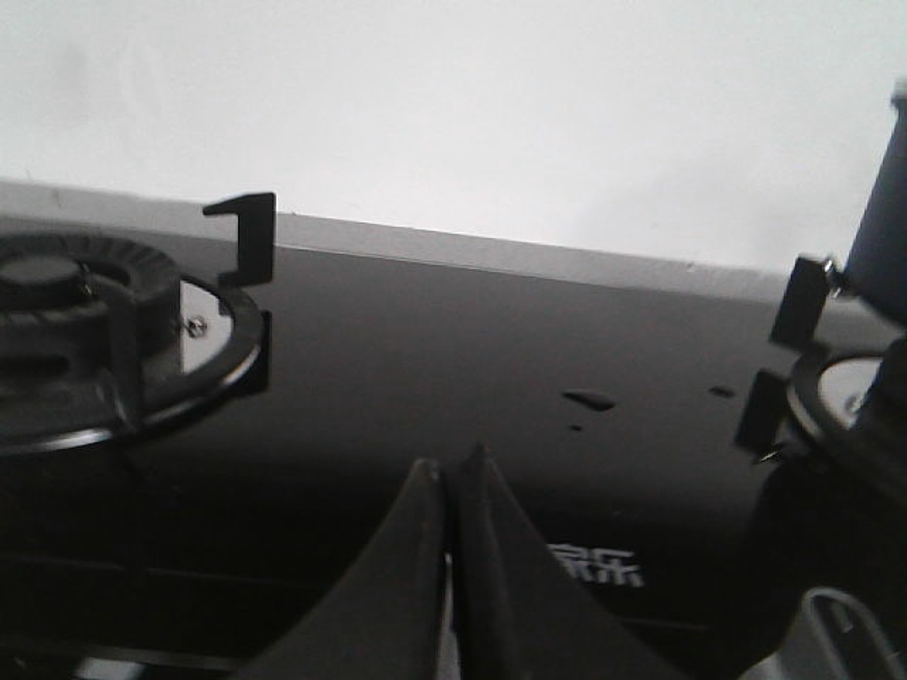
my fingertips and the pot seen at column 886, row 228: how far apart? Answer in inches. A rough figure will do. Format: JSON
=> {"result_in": 10}
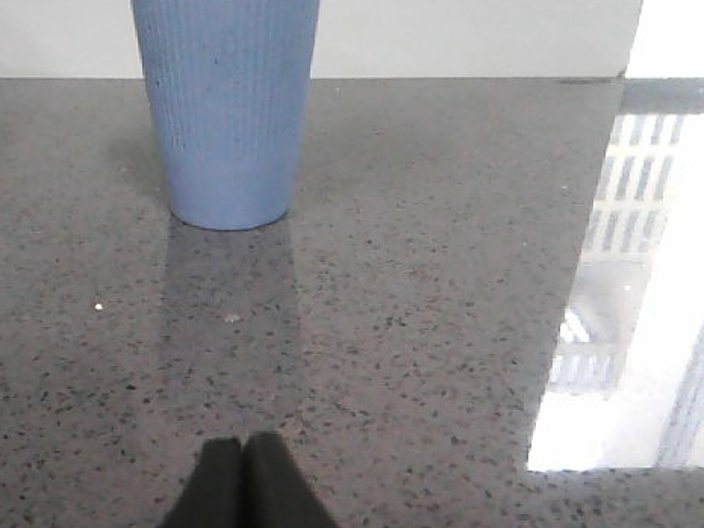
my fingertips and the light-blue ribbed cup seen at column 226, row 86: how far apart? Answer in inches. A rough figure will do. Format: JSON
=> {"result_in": 8}
